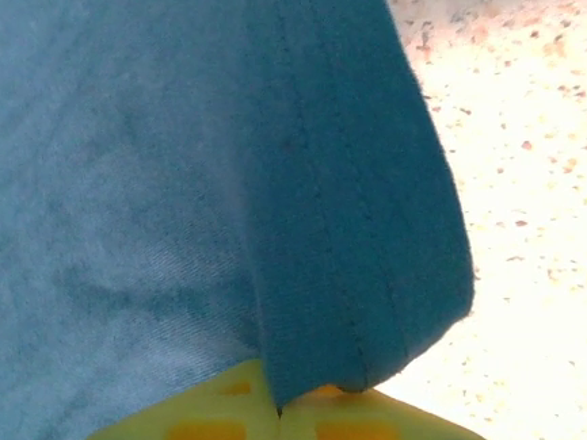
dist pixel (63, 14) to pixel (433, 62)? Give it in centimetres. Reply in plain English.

Measured in 3D, the distance from pixel (63, 14) to pixel (433, 62) is 11.8 cm.

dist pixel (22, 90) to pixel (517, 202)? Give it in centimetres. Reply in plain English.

Measured in 3D, the distance from pixel (22, 90) to pixel (517, 202) is 16.8 cm.

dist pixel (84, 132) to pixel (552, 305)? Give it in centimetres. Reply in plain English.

Measured in 3D, the distance from pixel (84, 132) to pixel (552, 305) is 16.4 cm.

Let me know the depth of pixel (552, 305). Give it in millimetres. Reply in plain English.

The camera sees pixel (552, 305) at a depth of 174 mm.

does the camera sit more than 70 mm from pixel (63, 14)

Yes

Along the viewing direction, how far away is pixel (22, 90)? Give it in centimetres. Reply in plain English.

Pixel (22, 90) has a depth from the camera of 17.7 cm.

